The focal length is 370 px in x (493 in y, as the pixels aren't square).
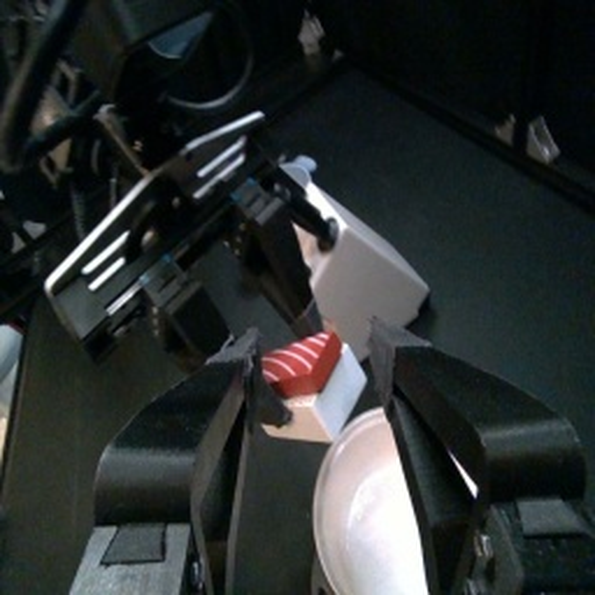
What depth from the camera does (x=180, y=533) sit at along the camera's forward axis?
70 mm

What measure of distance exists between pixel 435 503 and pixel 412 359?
0.031 m

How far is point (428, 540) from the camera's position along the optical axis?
101mm

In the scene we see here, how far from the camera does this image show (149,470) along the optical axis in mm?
71

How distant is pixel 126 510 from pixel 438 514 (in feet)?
0.265

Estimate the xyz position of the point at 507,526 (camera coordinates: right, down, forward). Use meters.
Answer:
(0.040, 0.032, 0.068)

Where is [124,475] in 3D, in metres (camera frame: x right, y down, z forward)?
(-0.034, 0.026, 0.071)

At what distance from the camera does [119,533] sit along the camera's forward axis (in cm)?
7.0

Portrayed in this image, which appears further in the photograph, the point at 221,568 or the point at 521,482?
the point at 221,568

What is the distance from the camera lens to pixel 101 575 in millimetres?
65

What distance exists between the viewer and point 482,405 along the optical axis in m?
0.082

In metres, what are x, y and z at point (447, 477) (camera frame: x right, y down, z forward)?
(0.045, 0.040, 0.107)

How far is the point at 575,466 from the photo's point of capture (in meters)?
0.071

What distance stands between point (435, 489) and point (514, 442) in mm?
39

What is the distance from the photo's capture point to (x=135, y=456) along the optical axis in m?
0.073

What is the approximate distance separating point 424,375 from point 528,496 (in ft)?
0.105

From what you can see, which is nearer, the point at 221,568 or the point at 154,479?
the point at 154,479

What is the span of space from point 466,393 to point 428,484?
3.1 cm

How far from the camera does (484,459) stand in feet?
0.235

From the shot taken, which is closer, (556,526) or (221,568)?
(556,526)

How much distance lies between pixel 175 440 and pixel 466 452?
0.063 meters
